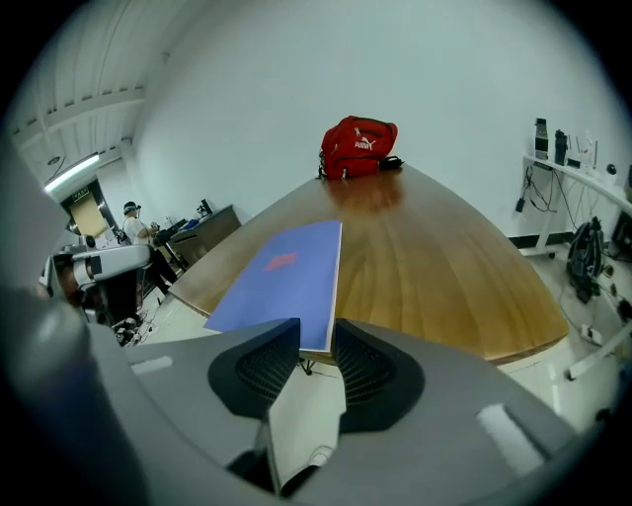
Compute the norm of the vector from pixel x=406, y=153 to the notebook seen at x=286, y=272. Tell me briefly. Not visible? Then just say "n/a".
They're about 93.9 centimeters apart.
